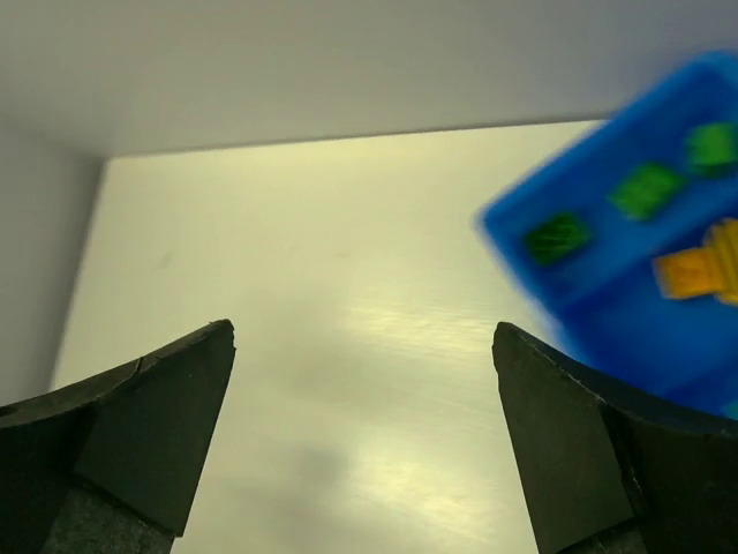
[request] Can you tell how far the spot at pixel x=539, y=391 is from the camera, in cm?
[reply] The camera is 10.7 centimeters from the spot at pixel x=539, y=391.
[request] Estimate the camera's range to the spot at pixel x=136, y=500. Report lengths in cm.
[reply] The depth is 9.1 centimeters.
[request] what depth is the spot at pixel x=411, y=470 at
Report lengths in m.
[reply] It's 0.437 meters away.
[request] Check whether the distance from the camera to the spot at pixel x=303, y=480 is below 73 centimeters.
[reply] Yes
